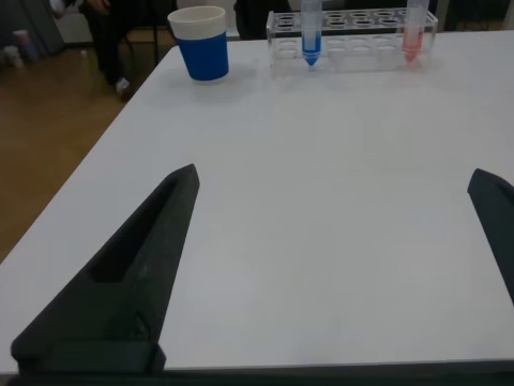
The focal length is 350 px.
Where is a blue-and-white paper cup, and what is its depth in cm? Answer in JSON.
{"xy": [196, 21], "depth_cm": 43.7}
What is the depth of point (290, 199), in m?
0.322
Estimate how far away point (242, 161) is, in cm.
36.8
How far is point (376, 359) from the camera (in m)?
0.214
